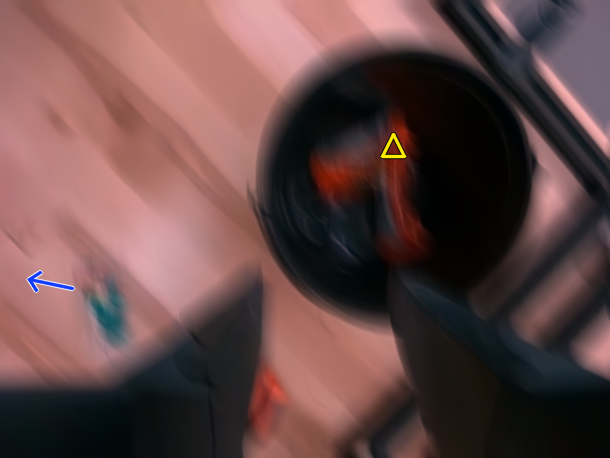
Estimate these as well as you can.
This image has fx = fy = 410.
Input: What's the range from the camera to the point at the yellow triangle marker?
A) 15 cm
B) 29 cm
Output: B)
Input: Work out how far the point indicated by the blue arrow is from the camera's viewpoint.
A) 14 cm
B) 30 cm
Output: B)
